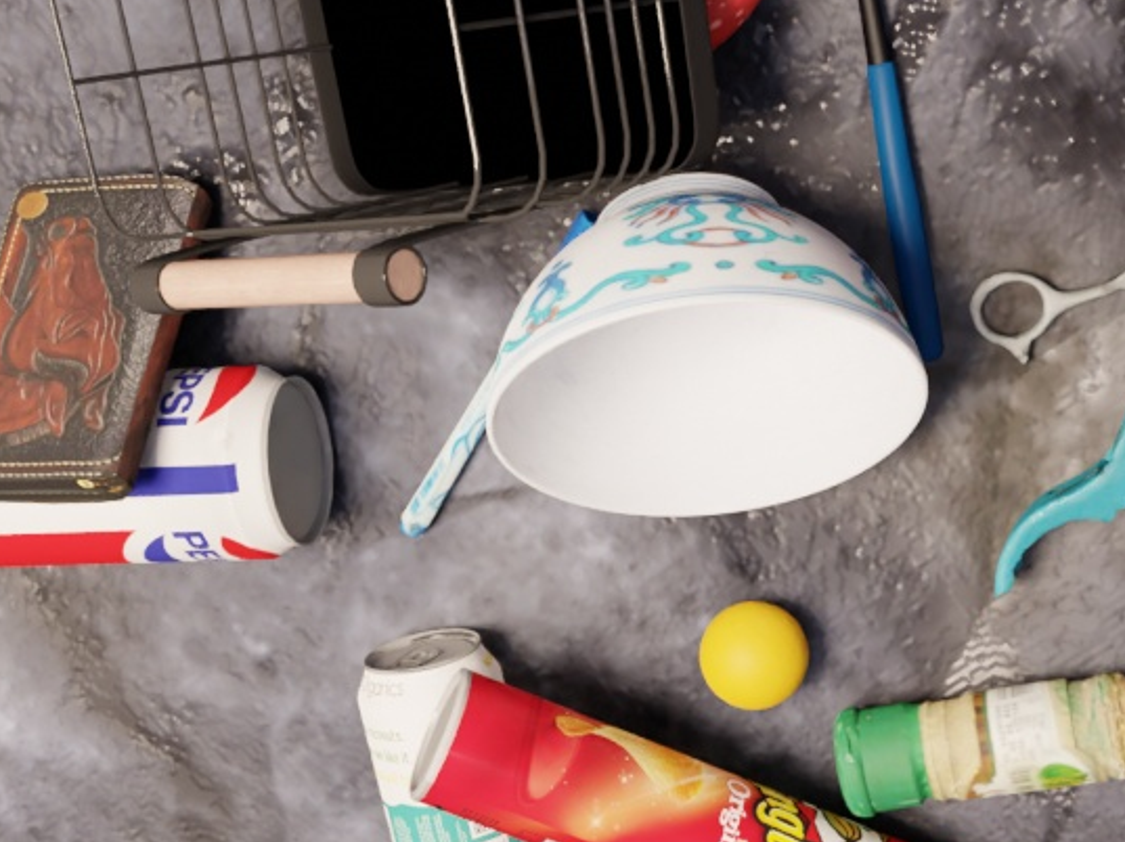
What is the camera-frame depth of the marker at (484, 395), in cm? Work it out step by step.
Opposite edges: (591, 211), (408, 535)
Actual size across the view ~ 13.6 cm
Apparent size = sqrt((591 - 408)**2 + (535 - 211)**2) = 372 px
Focal length ~ 1920 px
Distance = focal length * actual size / apparent size = 1920 * 13.6 / 372 = 70.2 cm
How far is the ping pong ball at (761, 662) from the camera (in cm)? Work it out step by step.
Opposite edges: (698, 654), (810, 654)
Actual size across the view ~ 4.1 cm
Apparent size = 810 - 698 = 112 px
Distance = focal length * actual size / apparent size = 1920 * 4.1 / 112 = 70.3 cm
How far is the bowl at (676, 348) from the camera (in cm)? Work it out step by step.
Opposite edges: (488, 409), (928, 409)
Actual size across the view ~ 14.7 cm
Apparent size = 928 - 488 = 440 px
Distance = focal length * actual size / apparent size = 1920 * 14.7 / 440 = 64.1 cm
